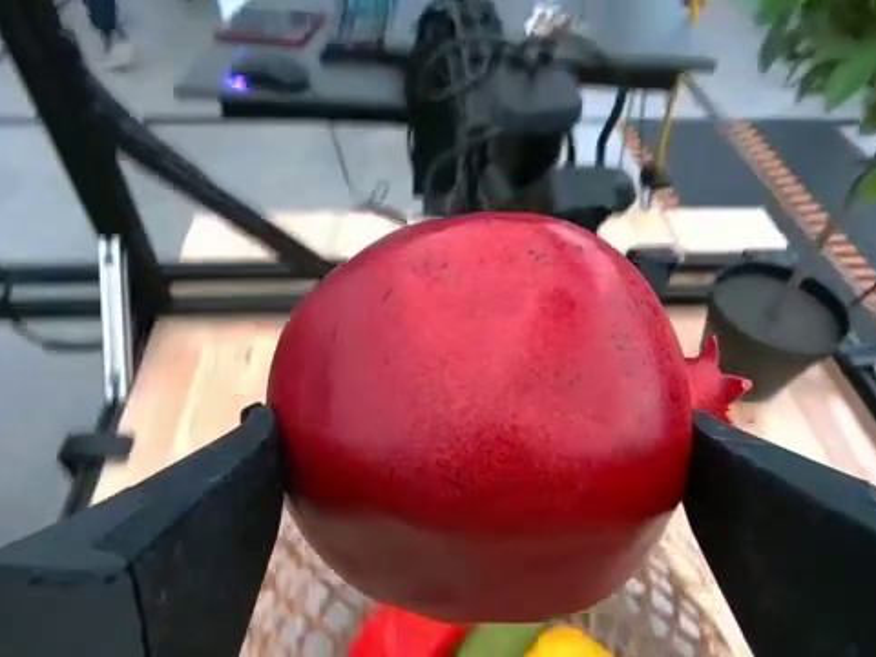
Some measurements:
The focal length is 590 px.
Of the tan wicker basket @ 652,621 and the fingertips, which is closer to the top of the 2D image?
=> The fingertips
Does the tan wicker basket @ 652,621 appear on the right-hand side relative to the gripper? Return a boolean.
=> True
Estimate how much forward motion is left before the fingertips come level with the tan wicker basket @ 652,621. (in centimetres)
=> Around 21 cm
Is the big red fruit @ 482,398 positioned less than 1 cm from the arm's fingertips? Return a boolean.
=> False
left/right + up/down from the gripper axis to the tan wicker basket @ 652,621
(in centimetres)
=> 14 cm to the right, 27 cm down
